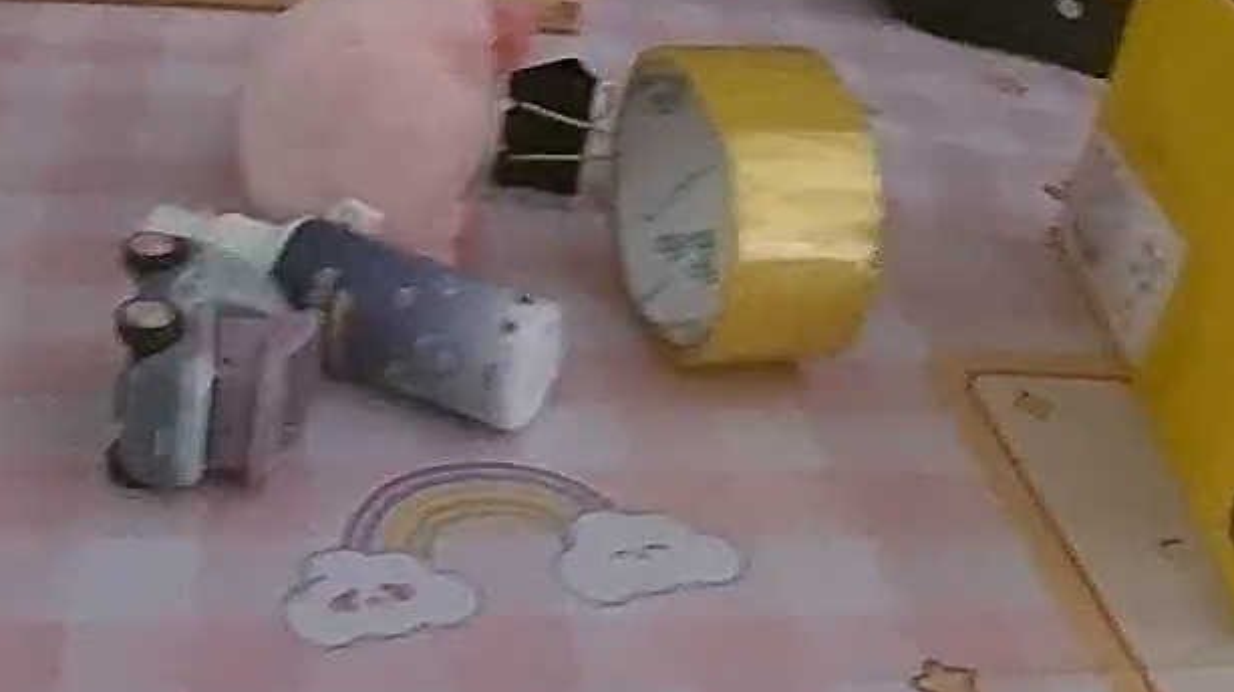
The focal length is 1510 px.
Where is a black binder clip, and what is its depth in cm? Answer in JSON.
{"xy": [550, 135], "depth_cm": 46.1}
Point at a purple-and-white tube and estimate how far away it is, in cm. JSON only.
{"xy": [429, 326], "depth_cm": 35.2}
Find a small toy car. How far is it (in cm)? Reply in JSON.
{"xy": [198, 387], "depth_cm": 30.7}
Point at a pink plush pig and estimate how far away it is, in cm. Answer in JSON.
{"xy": [369, 115], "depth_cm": 37.6}
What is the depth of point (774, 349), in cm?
38.8
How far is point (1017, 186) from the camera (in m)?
0.557
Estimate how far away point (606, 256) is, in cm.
44.9
